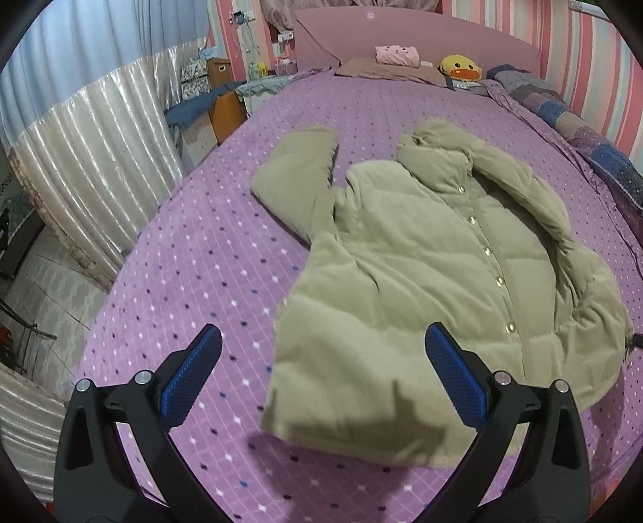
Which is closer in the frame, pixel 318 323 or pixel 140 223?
pixel 318 323

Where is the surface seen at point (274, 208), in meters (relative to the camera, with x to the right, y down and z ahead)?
(-0.079, -0.080, 0.404)

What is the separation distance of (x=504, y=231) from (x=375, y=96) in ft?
2.719

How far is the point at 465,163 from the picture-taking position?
0.379m

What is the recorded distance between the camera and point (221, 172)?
0.555 metres

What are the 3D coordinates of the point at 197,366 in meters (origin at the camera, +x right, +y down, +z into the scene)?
(-0.050, 0.044, 0.084)

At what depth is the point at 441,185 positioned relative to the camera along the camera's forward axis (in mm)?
383

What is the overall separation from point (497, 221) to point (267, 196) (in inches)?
15.65

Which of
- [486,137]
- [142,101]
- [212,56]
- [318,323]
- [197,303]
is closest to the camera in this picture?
[318,323]

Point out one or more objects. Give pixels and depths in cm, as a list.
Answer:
- pink cushion [397,55]: 110.7 cm

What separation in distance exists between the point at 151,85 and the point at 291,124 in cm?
102.6

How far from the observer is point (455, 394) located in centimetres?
7.7

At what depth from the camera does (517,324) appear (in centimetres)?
21.5

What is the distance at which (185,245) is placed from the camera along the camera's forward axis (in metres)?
0.405

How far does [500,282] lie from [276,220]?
0.355 meters

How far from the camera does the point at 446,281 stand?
25.9 centimetres

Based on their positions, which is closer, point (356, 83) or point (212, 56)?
point (356, 83)

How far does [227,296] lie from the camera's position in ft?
1.078
